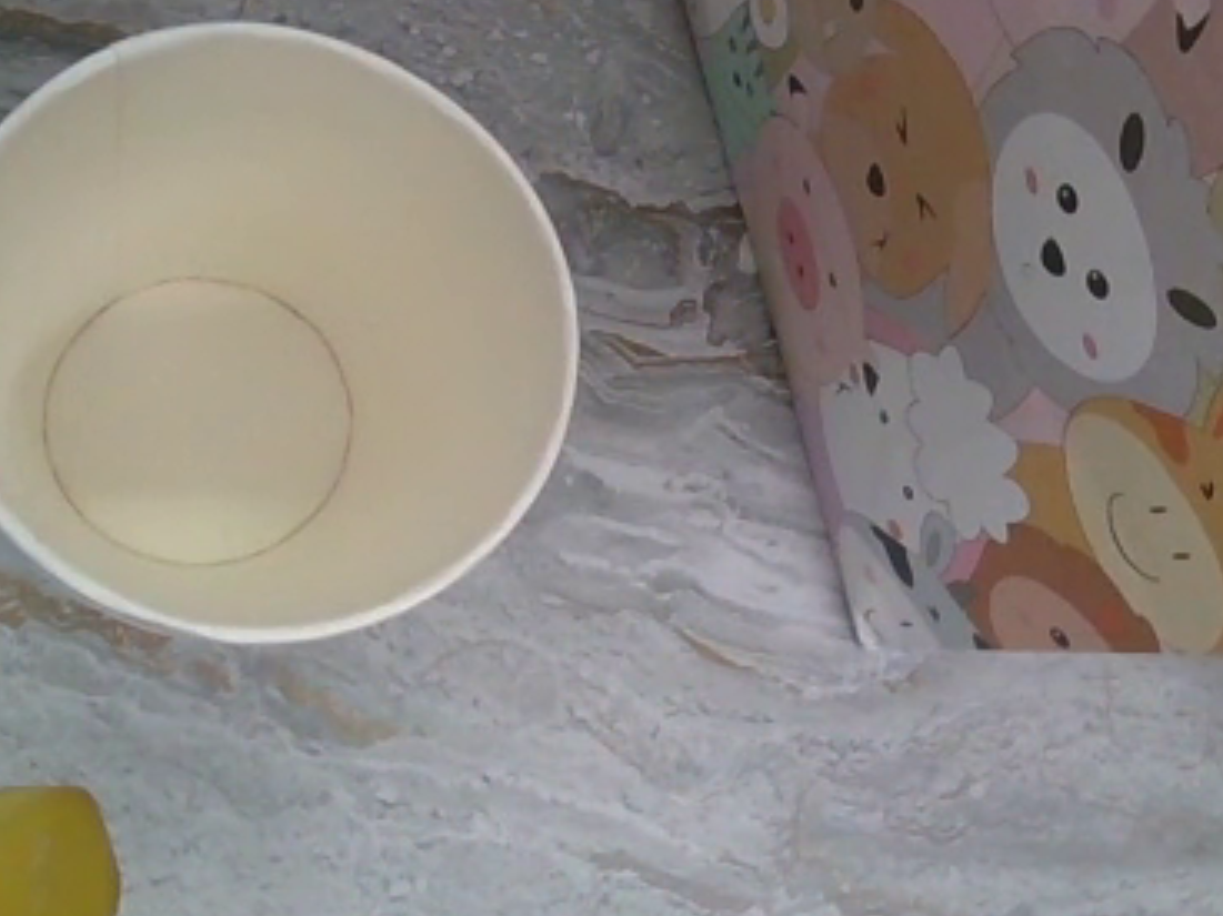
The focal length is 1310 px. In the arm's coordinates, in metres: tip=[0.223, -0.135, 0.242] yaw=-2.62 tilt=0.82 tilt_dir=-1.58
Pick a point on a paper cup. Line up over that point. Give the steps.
Paper cup: pixel (244, 324)
Spot straight below the gripper: (272, 729)
Error right in the picture ≈ -0.017 m
Error up in the picture ≈ 0.086 m
Picture right, in the arm's axes = (cos(yaw), sin(yaw)) = (cos(-2.62), sin(-2.62)) = (-0.867, -0.498)
Picture up, in the arm's axes = (-sin(yaw), cos(yaw)) = (0.498, -0.867)
Move = error right × picture right + error up × picture up = -0.017 × (-0.867, -0.498) + 0.086 × (0.498, -0.867) = (0.058, -0.066) m
Target = tip + move = (0.223, -0.135) + (0.058, -0.066) = (0.281, -0.201) m
Length of the move = √(0.058² + (-0.066)²) = 0.088 m
Lined up before moving (within 0.02 m)? 0.088 ≥ 0.02, so no
